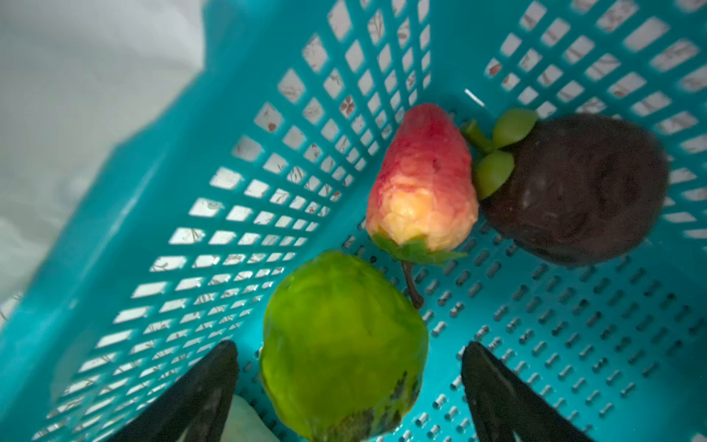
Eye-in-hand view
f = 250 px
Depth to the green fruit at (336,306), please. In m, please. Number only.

0.089

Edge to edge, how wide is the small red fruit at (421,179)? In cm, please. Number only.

3.9

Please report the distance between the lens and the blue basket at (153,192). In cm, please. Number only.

5.9

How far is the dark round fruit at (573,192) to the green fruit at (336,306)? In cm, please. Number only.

9.2

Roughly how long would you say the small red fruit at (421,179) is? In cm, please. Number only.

5.5

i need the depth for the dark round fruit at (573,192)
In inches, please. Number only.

3.4

